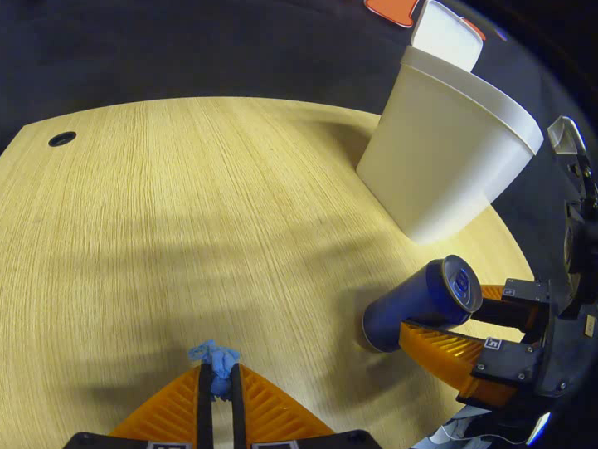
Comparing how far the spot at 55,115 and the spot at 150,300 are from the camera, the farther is the spot at 55,115.
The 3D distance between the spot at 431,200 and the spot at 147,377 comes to 303 mm.
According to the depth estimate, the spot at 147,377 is 125 mm from the camera.
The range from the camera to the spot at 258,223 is 240 mm.
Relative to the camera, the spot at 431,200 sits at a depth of 252 mm.
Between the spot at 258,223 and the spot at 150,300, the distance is 122 mm.
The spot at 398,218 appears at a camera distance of 303 mm.
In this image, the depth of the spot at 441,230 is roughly 275 mm.
